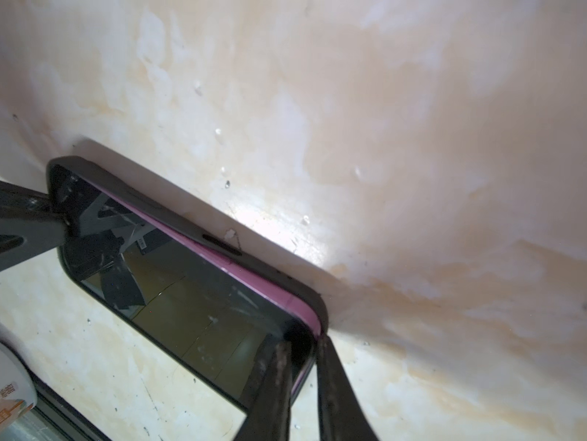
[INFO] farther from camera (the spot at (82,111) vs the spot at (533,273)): The spot at (82,111).
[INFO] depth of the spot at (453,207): 74 millimeters.
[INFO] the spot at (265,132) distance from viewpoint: 89 millimeters.
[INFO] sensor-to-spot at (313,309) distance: 96 millimeters.
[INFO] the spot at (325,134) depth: 82 millimeters.
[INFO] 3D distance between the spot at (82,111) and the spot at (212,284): 100 millimeters.
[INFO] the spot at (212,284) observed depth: 107 millimeters.
